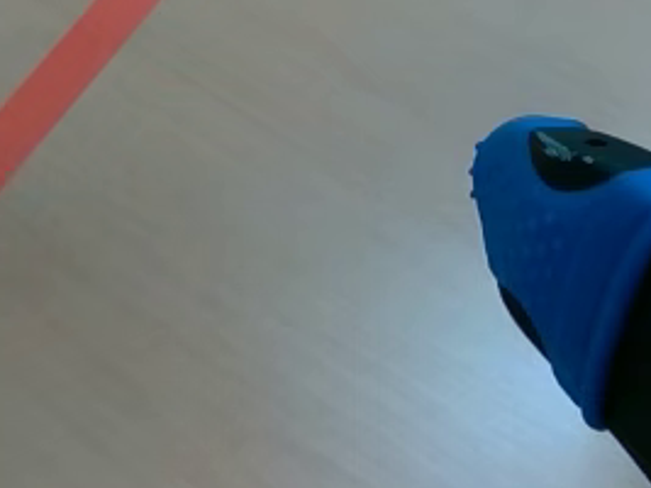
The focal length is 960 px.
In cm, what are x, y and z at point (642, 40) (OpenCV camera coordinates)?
(10.9, -7.1, 34.3)

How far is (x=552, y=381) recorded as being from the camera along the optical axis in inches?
11.70

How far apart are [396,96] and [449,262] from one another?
6.0cm

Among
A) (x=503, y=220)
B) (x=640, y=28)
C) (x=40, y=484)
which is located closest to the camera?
(x=503, y=220)

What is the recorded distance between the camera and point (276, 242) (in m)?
0.306

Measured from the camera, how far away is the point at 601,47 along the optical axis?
0.340m

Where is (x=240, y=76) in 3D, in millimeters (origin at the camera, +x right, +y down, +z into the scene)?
(-29, -58, 327)

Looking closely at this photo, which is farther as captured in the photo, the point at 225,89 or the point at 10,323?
the point at 225,89

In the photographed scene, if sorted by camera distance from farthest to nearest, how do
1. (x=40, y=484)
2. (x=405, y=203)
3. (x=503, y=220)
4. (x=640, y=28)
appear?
(x=640, y=28) > (x=405, y=203) > (x=40, y=484) > (x=503, y=220)

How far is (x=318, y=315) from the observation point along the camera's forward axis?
0.299m

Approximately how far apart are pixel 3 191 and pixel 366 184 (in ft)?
0.391

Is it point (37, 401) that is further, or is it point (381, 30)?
point (381, 30)

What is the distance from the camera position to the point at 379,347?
0.974 ft

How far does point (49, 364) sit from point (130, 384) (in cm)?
2.5

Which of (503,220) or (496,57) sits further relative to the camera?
(496,57)

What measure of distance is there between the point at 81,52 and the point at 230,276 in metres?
0.099

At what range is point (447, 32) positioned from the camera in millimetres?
339

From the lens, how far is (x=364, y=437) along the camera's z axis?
28.7 centimetres

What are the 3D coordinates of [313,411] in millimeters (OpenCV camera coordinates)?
(-4, 48, 288)

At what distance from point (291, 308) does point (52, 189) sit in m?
0.087

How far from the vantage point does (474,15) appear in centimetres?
34.2

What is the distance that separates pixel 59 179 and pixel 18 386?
69 mm

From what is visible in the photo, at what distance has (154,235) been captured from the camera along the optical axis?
0.996 ft
